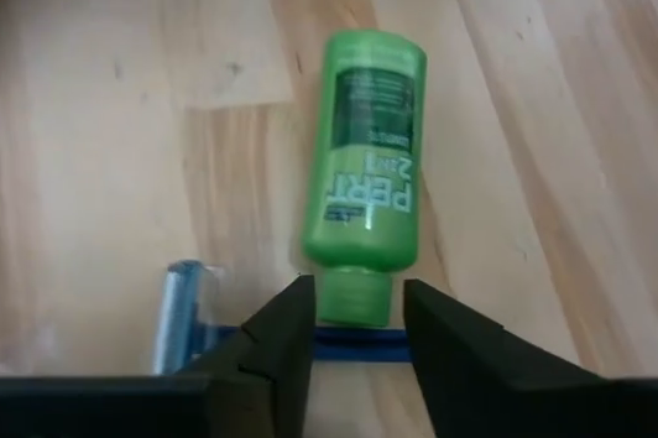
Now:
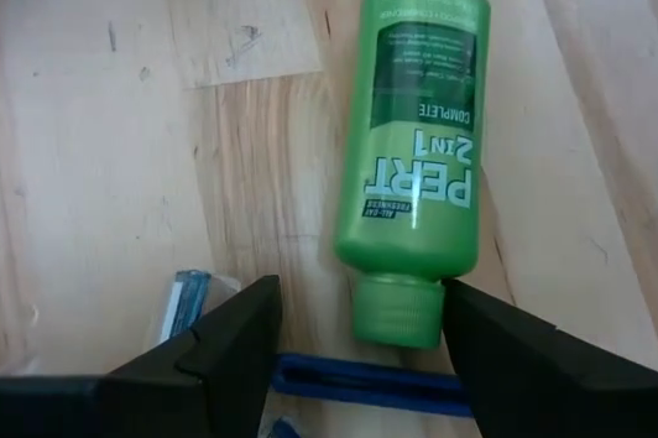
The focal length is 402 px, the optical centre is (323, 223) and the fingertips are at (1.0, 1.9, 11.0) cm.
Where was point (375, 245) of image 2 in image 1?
[336, 243]
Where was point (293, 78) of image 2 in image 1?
[269, 107]
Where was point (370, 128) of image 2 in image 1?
[331, 149]
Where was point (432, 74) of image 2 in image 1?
[379, 108]
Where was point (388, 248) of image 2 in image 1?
[347, 245]
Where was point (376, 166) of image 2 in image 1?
[335, 179]
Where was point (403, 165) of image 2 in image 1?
[356, 178]
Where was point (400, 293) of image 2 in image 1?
[356, 282]
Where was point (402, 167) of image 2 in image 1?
[355, 180]
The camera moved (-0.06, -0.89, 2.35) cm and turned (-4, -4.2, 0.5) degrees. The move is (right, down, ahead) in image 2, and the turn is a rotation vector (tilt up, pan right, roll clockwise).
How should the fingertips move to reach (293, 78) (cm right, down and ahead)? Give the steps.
Same point in image 1: (269, 107)
Lens distortion: small
Without the rotation = (269, 107) rotated by (4, 4.2, -0.5) degrees = (297, 77)
Disparity in x = 297 - 293 = 4 px, too small to triangulate
Depth by eye ~ 12.3 cm
Right of the camera = (x - centre x) * depth / focal length = (293 - 323) * 12.3 / 402 = -0.9 cm
Down from the camera = (y - centre y) * depth / focal length = (78 - 223) * 12.3 / 402 = -4.4 cm
From the fingertips = (right, down, depth) - fingertips = (-0.9, -4.4, 12.3) - (1.0, 1.9, 11.0) = (-1.9, -6.3, 1.3) cm
If I closed now, would that point be between the fingertips? no
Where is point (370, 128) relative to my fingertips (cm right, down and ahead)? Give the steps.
Same point in image 1: (331, 149)
Lens distortion: small
Without the rotation = (331, 149) rotated by (4, 4.2, -0.5) degrees = (360, 119)
Disparity in x = 360 - 370 = -10 px
Pixels from centre = 360 - 323 = 37 px
Depth = (focal length * move right - pixels from centre * move ahead) / disparity = (402 * (-0.06) - 37 * 2.35) / (-10) = (-24.12 - 86.95) / (-10) = -111.07 / (-10) = 11.1 cm
Right of the camera = (x - centre x) * depth / focal length = (370 - 323) * 11.1 / 402 = 1.3 cm
Down from the camera = (y - centre y) * depth / focal length = (128 - 223) * 11.1 / 402 = -2.6 cm
From the fingertips = (right, down, depth) - fingertips = (1.3, -2.6, 11.1) - (1.0, 1.9, 11.0) = (0.3, -4.5, 0.1) cm
If I closed now, would that point be between the fingertips? no
